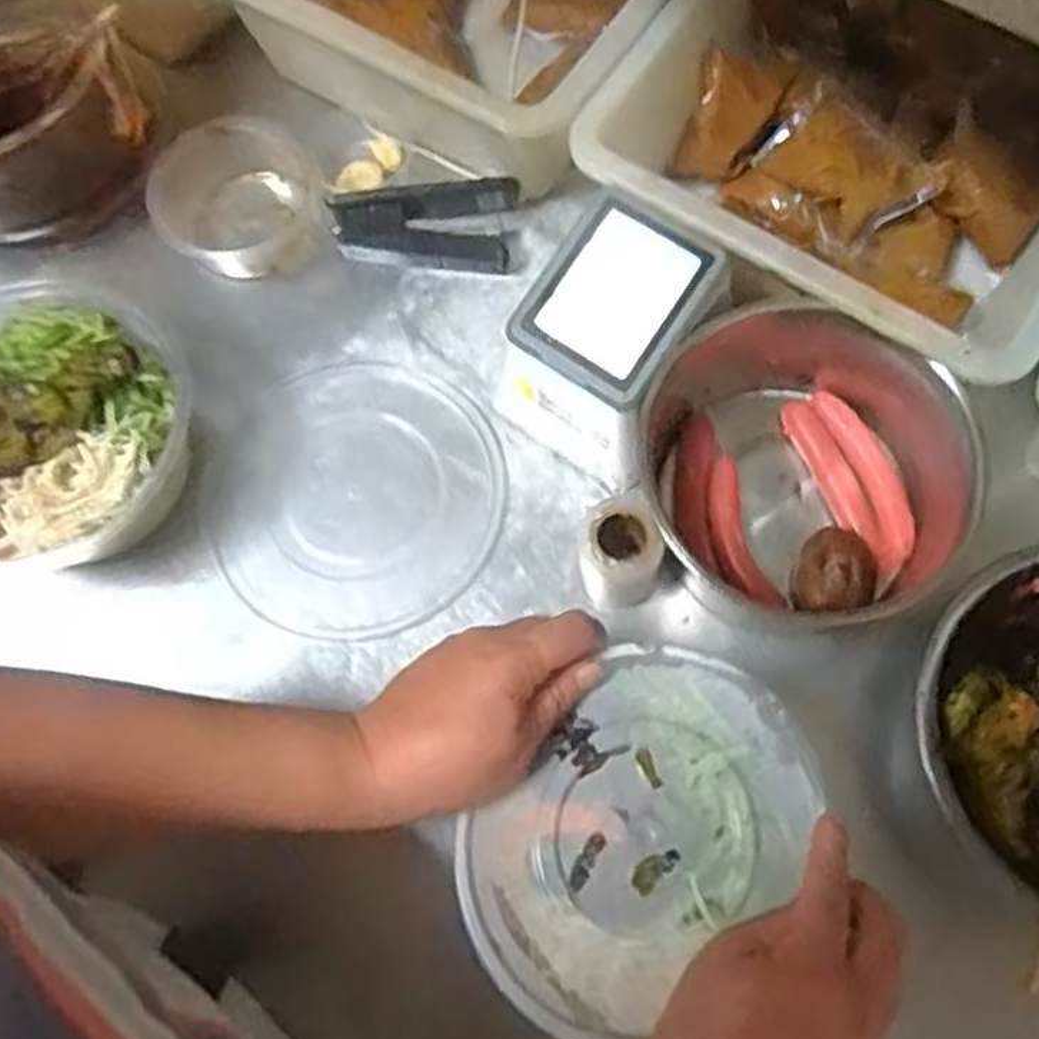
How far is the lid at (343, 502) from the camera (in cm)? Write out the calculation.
Opposite edges: (212, 502), (508, 502)
Real size: about 17.4 cm
Size in pixels = 508 - 212 = 296 px
Focal length: about 990 px
Distance from the camera = focal length * real size / size in pixels = 990 * 17.4 / 296 = 58.2 cm
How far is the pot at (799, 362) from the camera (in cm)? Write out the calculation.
Opposite edges: (631, 465), (986, 465)
Real size: about 20.1 cm
Size in pixels = 986 - 631 = 355 px
Distance from the camera = focal length * real size / size in pixels = 990 * 20.1 / 355 = 56.1 cm
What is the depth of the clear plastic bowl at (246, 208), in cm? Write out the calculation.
Opposite edges: (145, 195), (325, 195)
Real size: about 11.6 cm
Size in pixels = 325 - 145 = 180 px
Distance from the camera = focal length * real size / size in pixels = 990 * 11.6 / 180 = 63.8 cm
